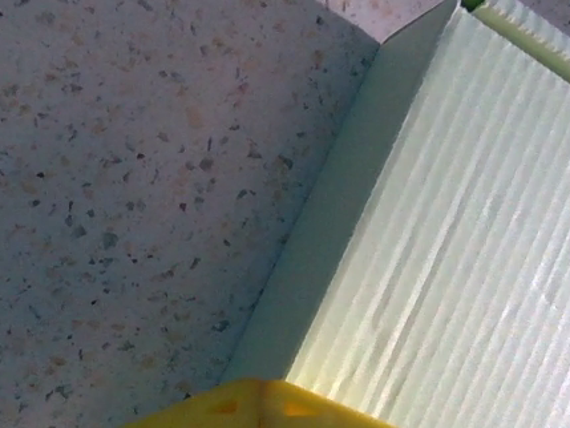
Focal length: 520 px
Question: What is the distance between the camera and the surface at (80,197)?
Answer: The z-distance from the camera to the surface at (80,197) is 5 in.

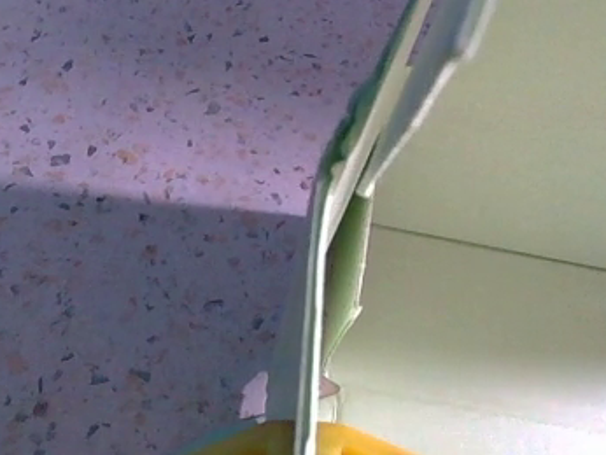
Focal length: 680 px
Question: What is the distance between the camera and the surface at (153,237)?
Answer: The z-distance from the camera to the surface at (153,237) is 6 in.

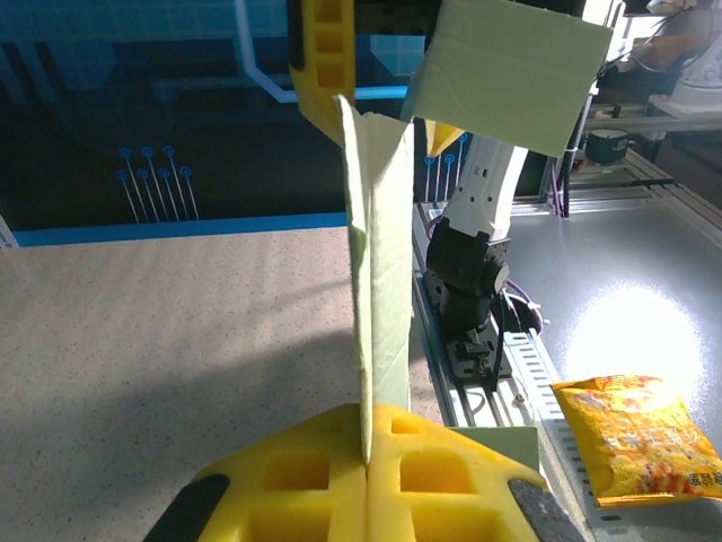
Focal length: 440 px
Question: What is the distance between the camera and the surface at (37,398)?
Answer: The z-distance from the camera to the surface at (37,398) is 20 in.

